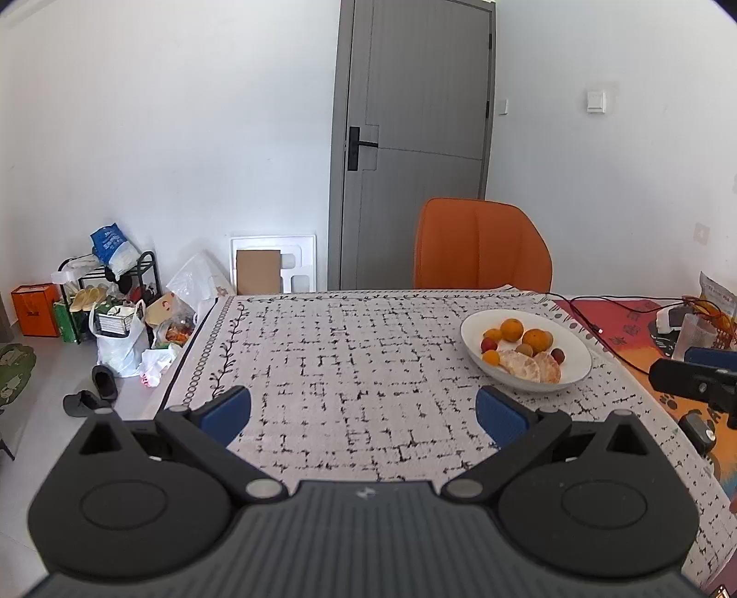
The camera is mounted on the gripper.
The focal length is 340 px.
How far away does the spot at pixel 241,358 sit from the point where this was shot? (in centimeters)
about 44.7 cm
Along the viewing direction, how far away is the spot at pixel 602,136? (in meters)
about 0.917 m
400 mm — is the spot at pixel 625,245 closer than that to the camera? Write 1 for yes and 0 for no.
0
